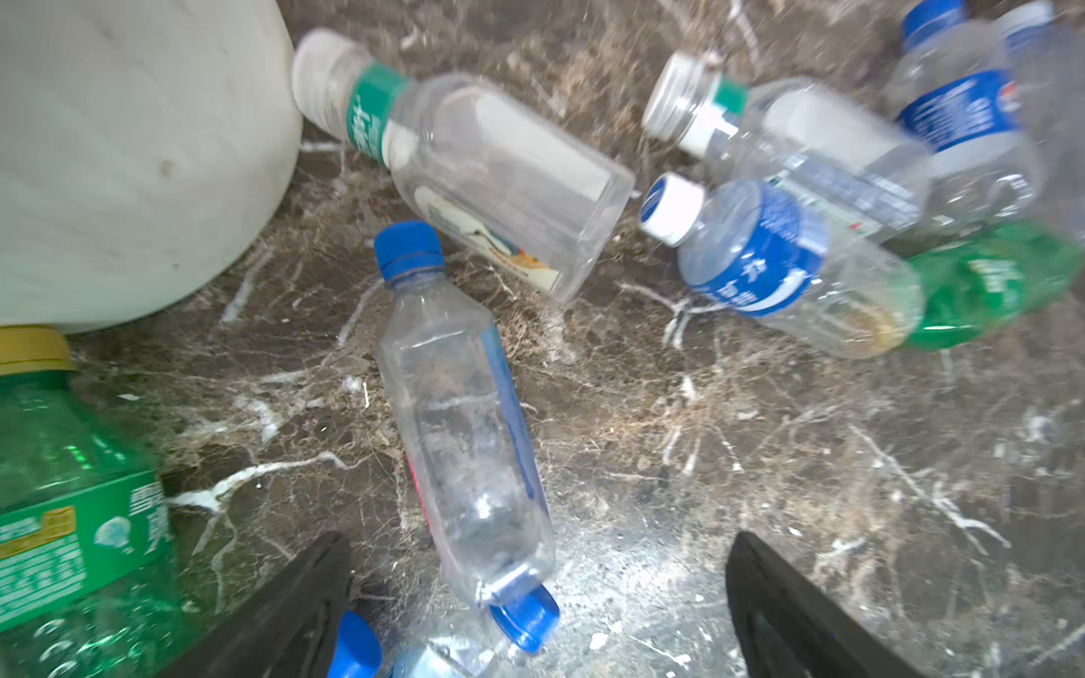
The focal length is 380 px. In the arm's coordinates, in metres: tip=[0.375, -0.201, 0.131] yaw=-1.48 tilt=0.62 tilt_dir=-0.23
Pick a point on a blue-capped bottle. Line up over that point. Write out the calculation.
Blue-capped bottle: pixel (777, 262)
Spot straight below the gripper: (499, 491)
Gap right in the picture ~ 0.140 m
Gap up in the picture ~ 0.099 m
Picture right, in the arm's axes = (cos(yaw), sin(yaw)) = (cos(-1.48), sin(-1.48)) = (0.091, -0.996)
Picture up, in the arm's axes = (-sin(yaw), cos(yaw)) = (0.996, 0.091)
Move = gap right * picture right + gap up * picture up = 0.140 * (0.091, -0.996) + 0.099 * (0.996, 0.091) = (0.111, -0.130) m
New position = tip + move = (0.375, -0.201) + (0.111, -0.130) = (0.486, -0.331) m
Length of the move = sqrt(0.111**2 + (-0.130)**2) = 0.171 m
Already lined up (within 0.02 m)? 0.171 >= 0.02, so no
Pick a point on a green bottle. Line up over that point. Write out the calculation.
Green bottle: pixel (92, 615)
Spot straight below the gripper: (499, 491)
Gap right in the picture ~ -0.141 m
Gap up in the picture ~ -0.034 m
Picture right, in the arm's axes = (cos(yaw), sin(yaw)) = (cos(-1.48), sin(-1.48)) = (0.091, -0.996)
Picture up, in the arm's axes = (-sin(yaw), cos(yaw)) = (0.996, 0.091)
Move = gap right * picture right + gap up * picture up = -0.141 * (0.091, -0.996) + (-0.034) * (0.996, 0.091) = (-0.047, 0.137) m
New position = tip + move = (0.375, -0.201) + (-0.047, 0.137) = (0.328, -0.064) m
Length of the move = sqrt((-0.047)**2 + 0.137**2) = 0.145 m
Already lined up (within 0.02 m)? 0.145 >= 0.02, so no
